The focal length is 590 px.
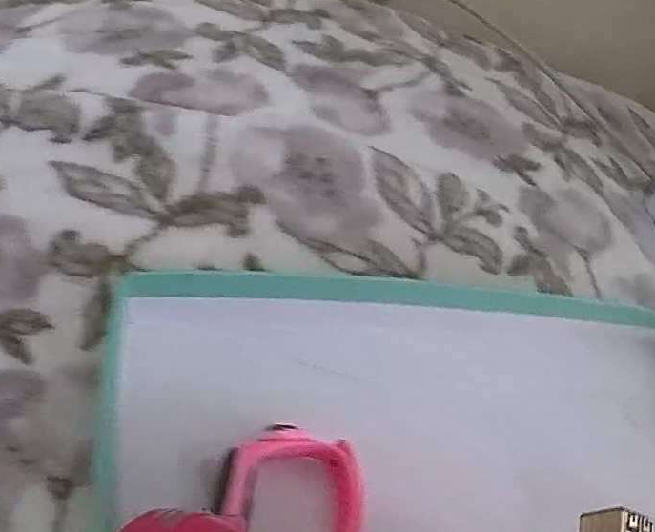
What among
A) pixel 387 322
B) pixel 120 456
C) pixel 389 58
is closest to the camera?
pixel 120 456

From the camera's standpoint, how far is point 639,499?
235mm

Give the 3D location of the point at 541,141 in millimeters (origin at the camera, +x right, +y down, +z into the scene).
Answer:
(143, -87, 368)

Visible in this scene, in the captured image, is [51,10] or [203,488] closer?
[203,488]

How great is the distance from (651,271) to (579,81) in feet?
0.628

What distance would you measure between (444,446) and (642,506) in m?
0.114

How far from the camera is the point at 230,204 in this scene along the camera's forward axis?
26.2cm

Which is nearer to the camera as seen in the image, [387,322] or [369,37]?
[387,322]

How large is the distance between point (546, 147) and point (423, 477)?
248 mm

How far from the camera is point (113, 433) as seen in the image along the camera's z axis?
0.170 m

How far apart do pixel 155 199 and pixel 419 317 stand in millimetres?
124

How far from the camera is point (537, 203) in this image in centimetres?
32.8

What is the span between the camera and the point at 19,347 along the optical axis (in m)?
0.197

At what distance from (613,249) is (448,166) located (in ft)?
0.375

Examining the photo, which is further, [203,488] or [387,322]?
[387,322]

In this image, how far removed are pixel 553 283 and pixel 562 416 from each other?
0.077 m

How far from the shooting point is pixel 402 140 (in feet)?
1.054

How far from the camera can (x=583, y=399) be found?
254mm

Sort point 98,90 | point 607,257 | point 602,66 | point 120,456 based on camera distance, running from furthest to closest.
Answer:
point 602,66 → point 607,257 → point 98,90 → point 120,456

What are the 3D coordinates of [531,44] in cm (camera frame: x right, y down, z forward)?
(18.3, -19.8, 46.6)

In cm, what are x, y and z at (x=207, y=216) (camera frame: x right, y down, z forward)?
(-5.2, -2.2, 25.4)

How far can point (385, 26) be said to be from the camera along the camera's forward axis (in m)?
0.397

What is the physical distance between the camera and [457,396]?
9.18 inches
